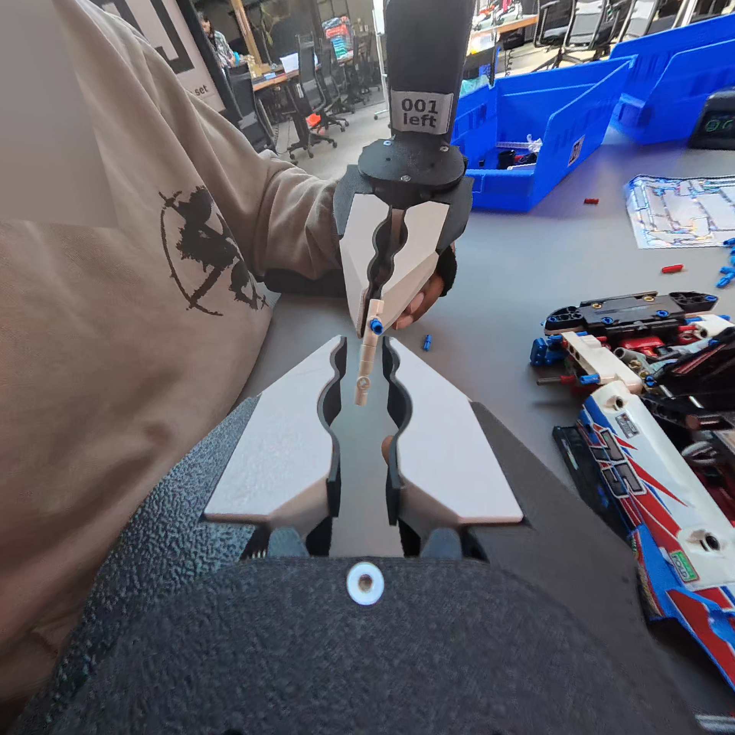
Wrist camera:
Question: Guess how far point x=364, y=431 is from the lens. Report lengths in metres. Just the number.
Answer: 0.235

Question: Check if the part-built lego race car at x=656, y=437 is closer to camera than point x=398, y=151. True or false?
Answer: true

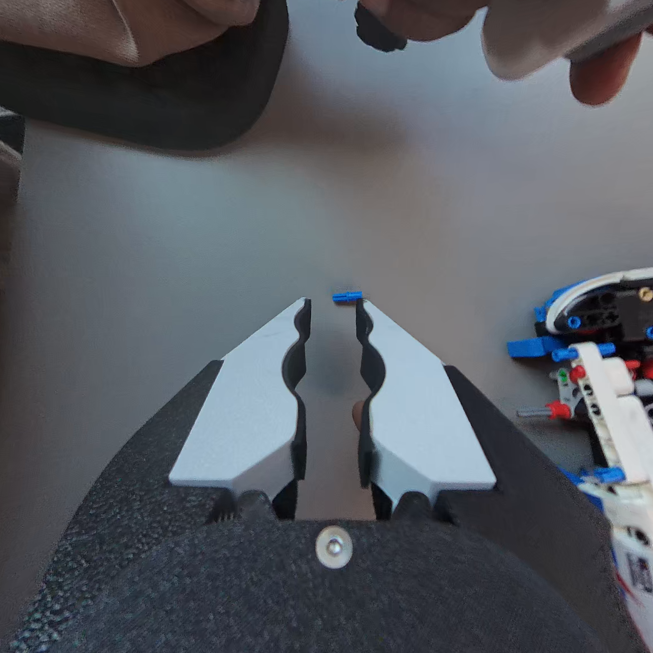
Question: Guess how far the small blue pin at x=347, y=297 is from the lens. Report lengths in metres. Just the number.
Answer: 0.165

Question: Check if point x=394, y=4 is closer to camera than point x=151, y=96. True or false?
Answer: true

